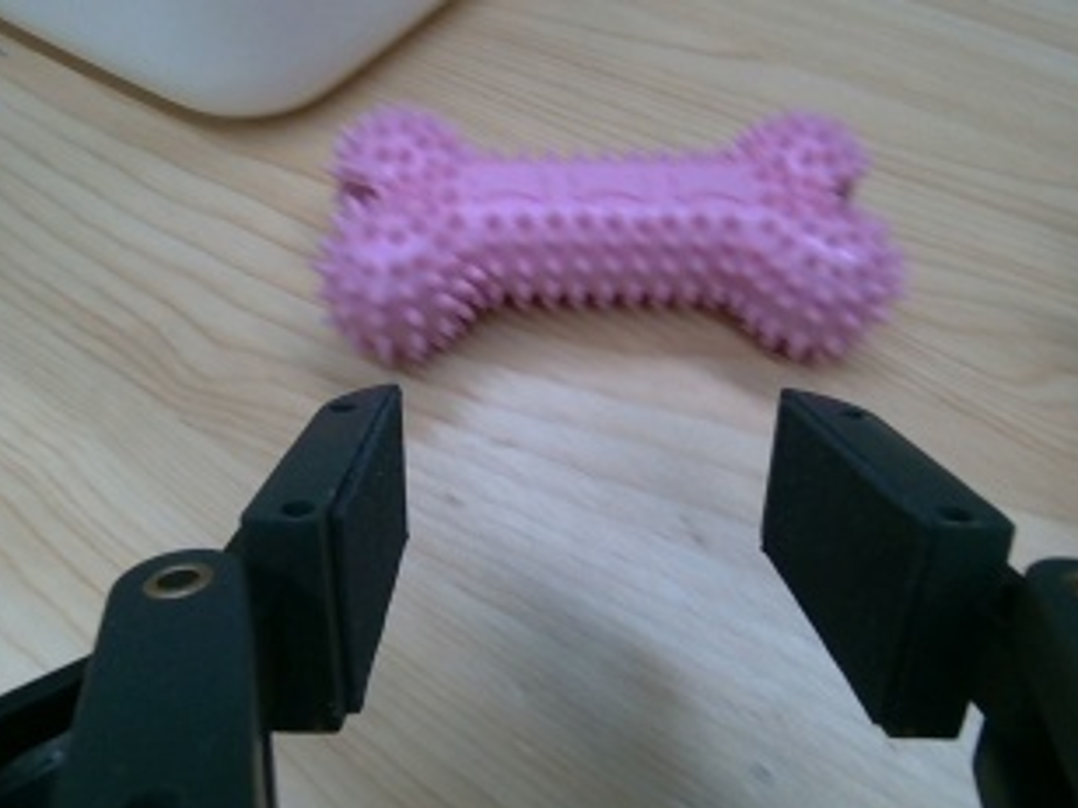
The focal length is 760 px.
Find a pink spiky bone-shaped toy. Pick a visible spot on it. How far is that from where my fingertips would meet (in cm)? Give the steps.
Where the fingertips would meet: pixel (583, 463), depth ≈ 11.2 cm
Pink spiky bone-shaped toy: pixel (729, 229), depth ≈ 15.1 cm
Forward = object depth - fingertip depth = 15.1 - 11.2 = 3.9 cm
Right of the fingertips ≈ 3.2 cm
Down from the fingertips ≈ -4.4 cm
Total distance = √(forward² + right² + down²) = √(3.9² + 3.2² + (-4.4)²) = 6.7 cm
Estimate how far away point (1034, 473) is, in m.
0.153
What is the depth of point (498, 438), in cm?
15.4
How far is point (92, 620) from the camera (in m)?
0.134
